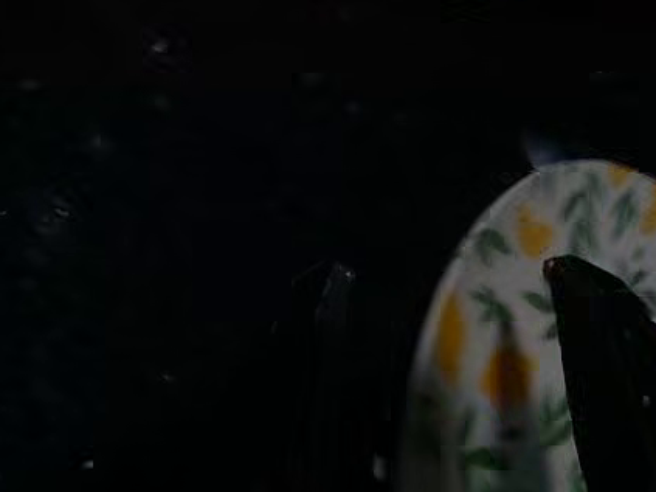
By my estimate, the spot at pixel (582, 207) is 17 centimetres from the camera.
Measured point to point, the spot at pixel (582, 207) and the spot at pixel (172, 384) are 12 centimetres apart.
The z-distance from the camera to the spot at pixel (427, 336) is 13 centimetres.
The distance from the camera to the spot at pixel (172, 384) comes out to 13 centimetres.
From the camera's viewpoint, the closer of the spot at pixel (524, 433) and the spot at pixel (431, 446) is the spot at pixel (431, 446).
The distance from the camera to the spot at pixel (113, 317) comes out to 13 centimetres.
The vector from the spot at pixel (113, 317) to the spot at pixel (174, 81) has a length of 6 centimetres.
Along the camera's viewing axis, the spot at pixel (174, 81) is 15 centimetres out.
